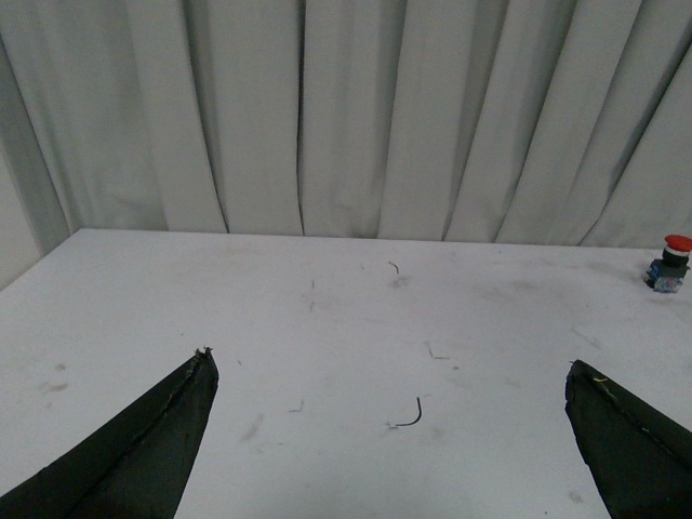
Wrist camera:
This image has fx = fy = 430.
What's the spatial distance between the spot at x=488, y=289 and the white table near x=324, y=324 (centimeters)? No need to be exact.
24
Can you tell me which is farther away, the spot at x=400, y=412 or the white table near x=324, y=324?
white table near x=324, y=324
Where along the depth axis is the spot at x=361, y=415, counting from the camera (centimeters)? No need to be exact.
40
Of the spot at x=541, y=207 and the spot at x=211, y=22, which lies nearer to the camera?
spot at x=211, y=22
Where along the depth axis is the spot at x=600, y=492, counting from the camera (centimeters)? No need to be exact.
9
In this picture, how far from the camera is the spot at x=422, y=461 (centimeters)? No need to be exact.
36
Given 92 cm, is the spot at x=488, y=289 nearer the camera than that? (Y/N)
Y
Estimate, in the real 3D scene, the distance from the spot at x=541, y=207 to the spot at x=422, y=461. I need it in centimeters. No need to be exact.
44
